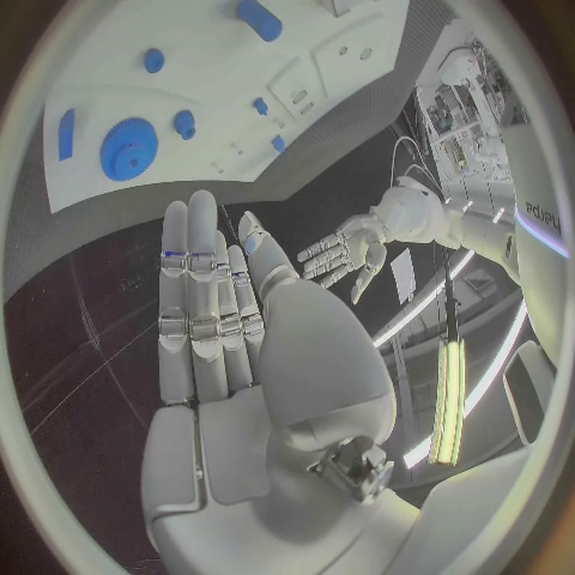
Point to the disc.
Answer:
(128, 146)

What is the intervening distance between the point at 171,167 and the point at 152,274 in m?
0.66

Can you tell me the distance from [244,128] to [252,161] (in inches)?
3.93

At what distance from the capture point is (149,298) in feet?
1.94

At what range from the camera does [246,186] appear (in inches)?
15.59

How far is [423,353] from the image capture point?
2.08 m

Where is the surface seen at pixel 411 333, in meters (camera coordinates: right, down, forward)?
(2.539, 0.729, 2.509)

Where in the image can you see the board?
[216,72]

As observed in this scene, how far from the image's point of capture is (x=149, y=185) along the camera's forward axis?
0.540ft

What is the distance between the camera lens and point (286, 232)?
3.303 feet

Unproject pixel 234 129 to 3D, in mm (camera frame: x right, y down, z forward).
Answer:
(-70, -184, 188)

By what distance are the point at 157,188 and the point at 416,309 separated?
2.79 m

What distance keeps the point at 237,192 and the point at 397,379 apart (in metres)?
3.01

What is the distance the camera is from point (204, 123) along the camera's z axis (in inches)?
5.74

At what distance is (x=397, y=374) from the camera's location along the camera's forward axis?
7.060 feet

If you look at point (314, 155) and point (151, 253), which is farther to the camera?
point (151, 253)

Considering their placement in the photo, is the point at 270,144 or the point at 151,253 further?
the point at 151,253

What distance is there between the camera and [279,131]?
9.85 inches

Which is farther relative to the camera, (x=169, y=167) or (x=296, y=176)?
(x=296, y=176)
